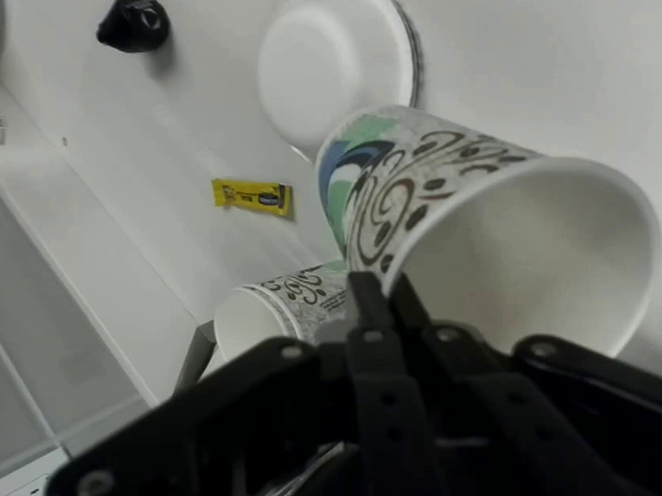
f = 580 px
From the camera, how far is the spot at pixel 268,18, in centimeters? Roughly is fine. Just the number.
49
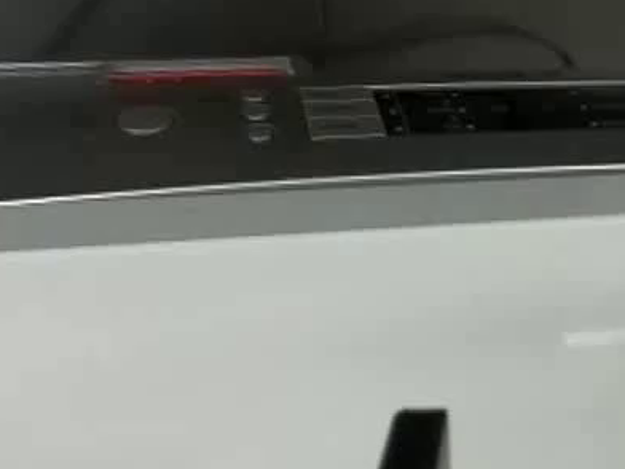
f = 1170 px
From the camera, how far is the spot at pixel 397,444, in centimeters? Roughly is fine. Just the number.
14
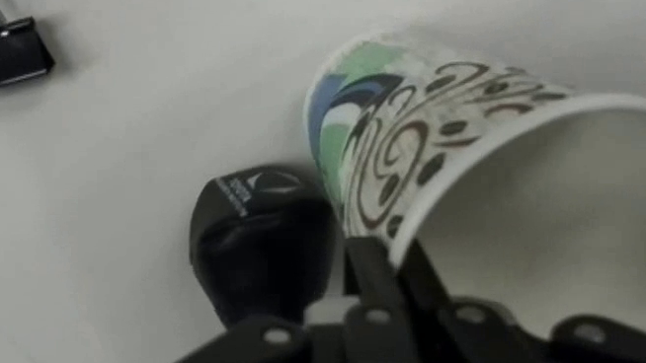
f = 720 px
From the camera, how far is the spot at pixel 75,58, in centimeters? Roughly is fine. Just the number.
26
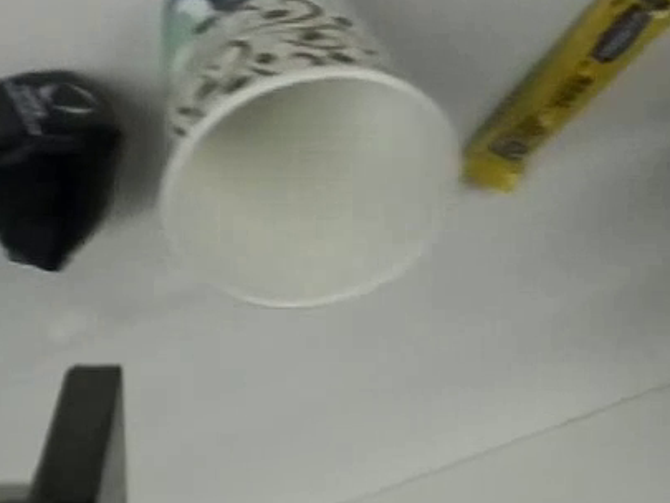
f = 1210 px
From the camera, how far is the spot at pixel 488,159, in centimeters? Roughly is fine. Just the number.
51
